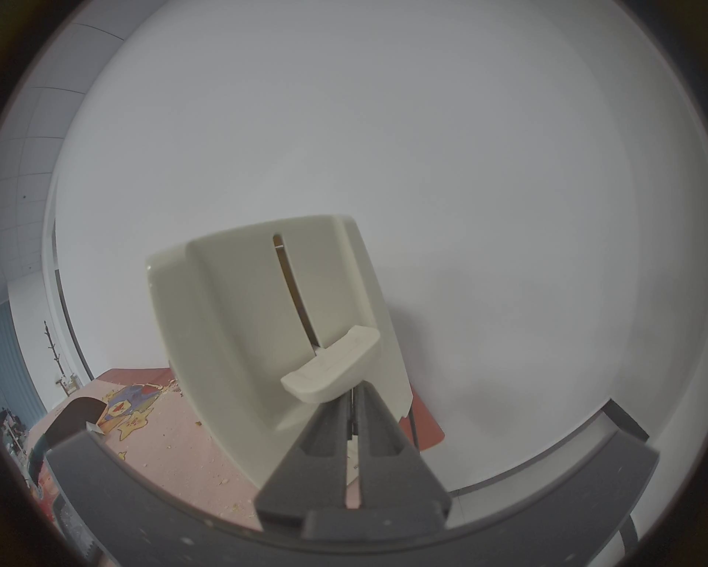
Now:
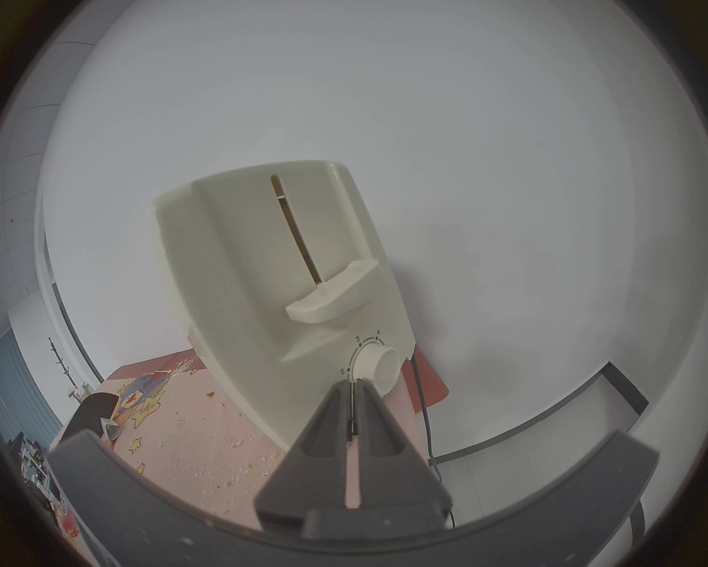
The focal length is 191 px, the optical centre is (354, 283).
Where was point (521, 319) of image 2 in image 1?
[522, 362]
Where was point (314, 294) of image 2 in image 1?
[312, 365]
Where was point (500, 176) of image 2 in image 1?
[507, 221]
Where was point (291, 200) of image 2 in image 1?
[292, 261]
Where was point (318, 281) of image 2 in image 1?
[316, 346]
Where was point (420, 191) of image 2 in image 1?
[426, 235]
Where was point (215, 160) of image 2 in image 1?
[225, 186]
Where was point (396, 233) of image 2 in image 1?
[399, 276]
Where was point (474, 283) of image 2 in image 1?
[475, 328]
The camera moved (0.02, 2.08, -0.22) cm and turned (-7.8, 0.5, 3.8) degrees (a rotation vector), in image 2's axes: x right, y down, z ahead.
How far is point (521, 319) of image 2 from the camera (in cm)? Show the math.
Same point in image 1: (522, 362)
Lens distortion: too large to triangulate
Depth by eye ≈ 29.7 cm
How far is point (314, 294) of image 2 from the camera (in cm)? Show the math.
Same point in image 1: (312, 365)
Lens distortion: small
Corrected for the turn = (312, 365) rotated by (7.8, -0.5, -3.8) degrees = (317, 338)
Disparity in y = 338 - 294 = 44 px
Pixels from centre = 338 - 283 = 55 px
Depth = (focal length × move down - pixels from centre × move ahead) / disparity = (191 × 2.08 - 55 × (-0.22)) / 44 = (397.28 - (-12.1)) / 44 = 409.38 / 44 = 9.3 cm
